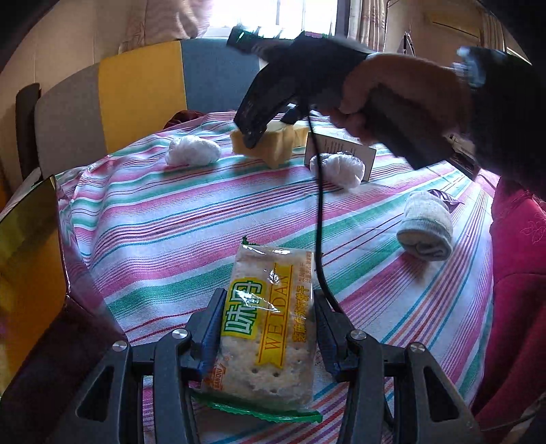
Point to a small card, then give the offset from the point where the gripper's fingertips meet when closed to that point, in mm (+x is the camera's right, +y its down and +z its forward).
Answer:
(341, 145), offset (97, -157, 114)

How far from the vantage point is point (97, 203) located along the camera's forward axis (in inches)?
7.88

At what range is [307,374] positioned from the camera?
0.248ft

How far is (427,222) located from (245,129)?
187mm

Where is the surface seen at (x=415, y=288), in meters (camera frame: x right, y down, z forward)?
(0.116, 0.039, 0.132)

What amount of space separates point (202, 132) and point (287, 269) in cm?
36.5

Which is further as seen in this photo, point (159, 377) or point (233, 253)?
point (233, 253)

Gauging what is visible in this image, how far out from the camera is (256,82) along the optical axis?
13.4 cm

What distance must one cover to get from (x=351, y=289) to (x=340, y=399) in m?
0.075

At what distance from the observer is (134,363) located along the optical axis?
0.058 metres

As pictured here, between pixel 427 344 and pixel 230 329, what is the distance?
5.07 inches

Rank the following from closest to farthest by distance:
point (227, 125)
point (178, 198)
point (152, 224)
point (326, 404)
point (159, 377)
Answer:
1. point (159, 377)
2. point (326, 404)
3. point (152, 224)
4. point (178, 198)
5. point (227, 125)

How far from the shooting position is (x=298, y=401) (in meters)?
0.068

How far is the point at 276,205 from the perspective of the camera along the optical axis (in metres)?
0.201

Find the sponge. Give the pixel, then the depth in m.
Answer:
[263,143], 0.253 m

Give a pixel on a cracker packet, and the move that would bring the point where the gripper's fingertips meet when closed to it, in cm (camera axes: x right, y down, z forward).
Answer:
[266,318], offset (-0.1, 0.2, -3.7)

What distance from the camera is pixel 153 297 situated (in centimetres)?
11.4

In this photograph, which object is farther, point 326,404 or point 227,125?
point 227,125

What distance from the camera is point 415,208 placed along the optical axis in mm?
157

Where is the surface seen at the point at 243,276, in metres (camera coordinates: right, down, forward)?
(-0.013, 0.020, 0.112)
